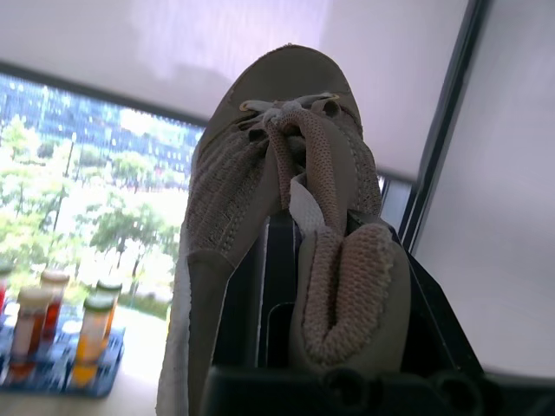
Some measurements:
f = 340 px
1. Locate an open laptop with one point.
I can't answer that: there isn't an open laptop in the photo.
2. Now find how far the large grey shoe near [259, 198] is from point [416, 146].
926 mm.
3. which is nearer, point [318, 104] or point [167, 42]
Point [318, 104].
